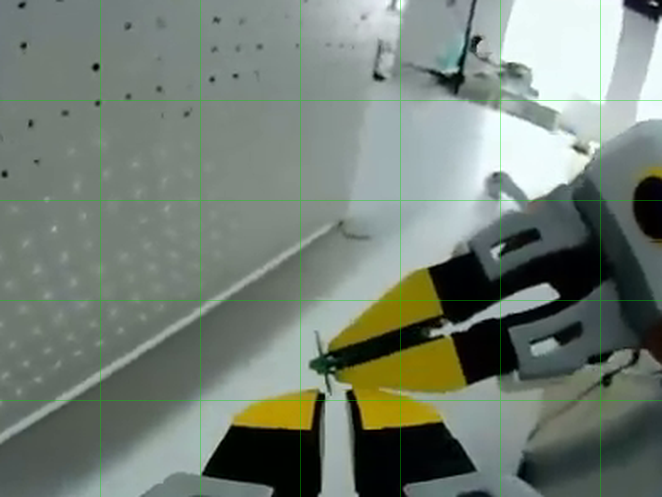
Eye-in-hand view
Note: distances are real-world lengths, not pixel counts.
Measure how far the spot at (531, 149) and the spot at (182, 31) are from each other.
129.1 cm
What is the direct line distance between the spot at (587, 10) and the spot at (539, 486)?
558.0 cm
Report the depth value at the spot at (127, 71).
19.6 cm
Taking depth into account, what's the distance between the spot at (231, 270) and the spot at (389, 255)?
23.9 cm
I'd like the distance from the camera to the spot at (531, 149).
115.1 cm
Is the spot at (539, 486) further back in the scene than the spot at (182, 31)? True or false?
true
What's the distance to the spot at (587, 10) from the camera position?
313.2 cm
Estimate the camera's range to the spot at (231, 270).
40.7 cm
